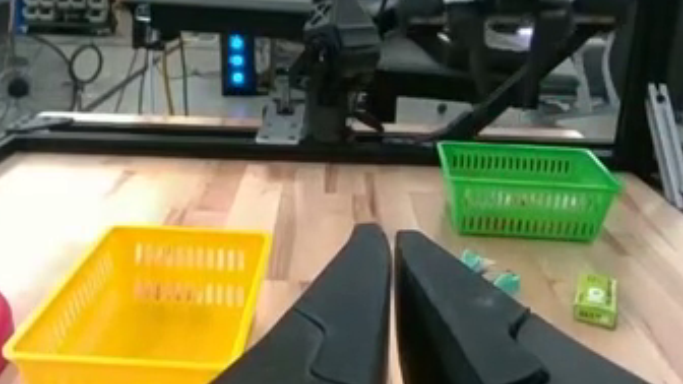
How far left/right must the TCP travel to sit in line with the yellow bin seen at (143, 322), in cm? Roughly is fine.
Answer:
Maybe 14 cm left.
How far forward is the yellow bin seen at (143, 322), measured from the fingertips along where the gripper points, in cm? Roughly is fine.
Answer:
Looks like 27 cm.
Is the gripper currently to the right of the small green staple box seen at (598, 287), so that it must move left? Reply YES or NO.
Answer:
NO
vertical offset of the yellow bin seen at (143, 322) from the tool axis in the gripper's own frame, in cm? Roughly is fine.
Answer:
It's 20 cm down in the gripper's frame.
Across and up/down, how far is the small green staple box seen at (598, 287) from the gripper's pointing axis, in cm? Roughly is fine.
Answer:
It's 19 cm right and 21 cm down.
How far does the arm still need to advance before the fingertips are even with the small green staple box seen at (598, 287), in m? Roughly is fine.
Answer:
0.33 m ahead.
